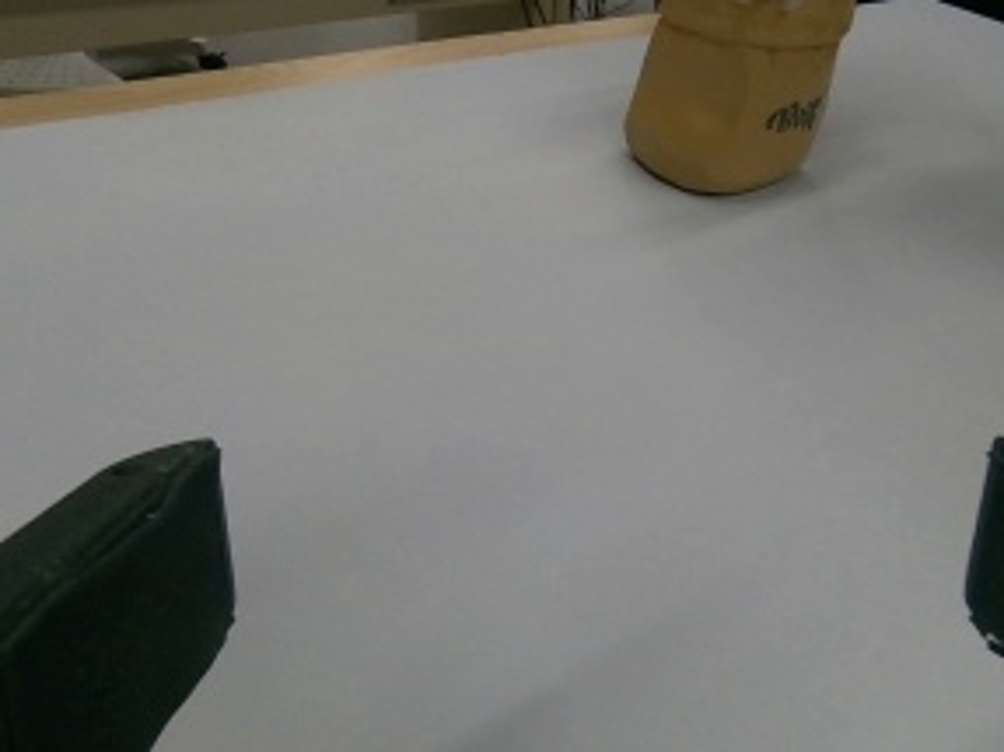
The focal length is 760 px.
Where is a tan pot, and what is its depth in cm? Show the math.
Position in the image: (743, 54)
Edges: (634, 96), (827, 96)
Size in the image = 827 - 634 = 193 px
Physical size ≈ 7.8 cm
Depth = focal length × physical size / size in the image = 760 × 7.8 / 193 = 30.7 cm
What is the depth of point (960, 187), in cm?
34.5
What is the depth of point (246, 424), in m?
0.20
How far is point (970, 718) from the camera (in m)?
0.15
